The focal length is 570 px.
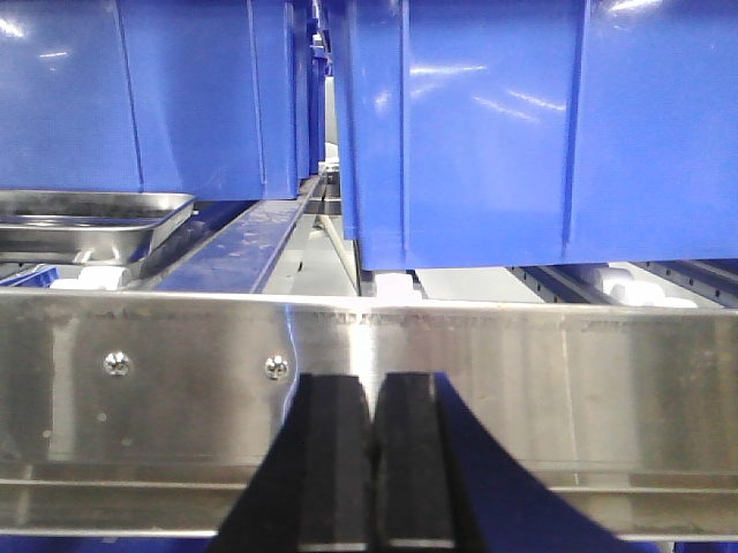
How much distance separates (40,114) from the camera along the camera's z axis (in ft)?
1.54

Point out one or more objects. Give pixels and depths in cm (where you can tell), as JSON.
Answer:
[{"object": "bins", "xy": [486, 128], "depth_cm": 32.4}, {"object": "tray", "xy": [81, 220]}, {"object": "rail", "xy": [541, 380], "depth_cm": 22.5}]

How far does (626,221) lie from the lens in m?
0.35

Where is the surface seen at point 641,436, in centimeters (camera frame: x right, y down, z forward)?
(10.8, 7.0, 22.7)

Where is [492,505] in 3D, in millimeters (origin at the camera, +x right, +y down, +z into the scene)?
(15, 31, 72)

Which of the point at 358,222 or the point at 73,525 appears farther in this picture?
the point at 358,222

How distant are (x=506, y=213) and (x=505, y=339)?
0.437 ft

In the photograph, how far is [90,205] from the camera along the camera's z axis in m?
0.46

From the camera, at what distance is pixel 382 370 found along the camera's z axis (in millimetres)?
224

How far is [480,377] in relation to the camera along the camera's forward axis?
0.734ft

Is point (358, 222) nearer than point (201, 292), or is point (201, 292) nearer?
point (201, 292)

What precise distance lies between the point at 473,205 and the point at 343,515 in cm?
27.9

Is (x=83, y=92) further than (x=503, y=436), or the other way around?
(x=83, y=92)

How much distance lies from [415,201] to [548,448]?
0.525 ft

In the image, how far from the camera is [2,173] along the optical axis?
47.9 cm

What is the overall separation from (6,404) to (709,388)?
10.37 inches

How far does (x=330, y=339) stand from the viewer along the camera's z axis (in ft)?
0.72

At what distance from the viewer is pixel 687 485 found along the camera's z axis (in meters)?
0.23
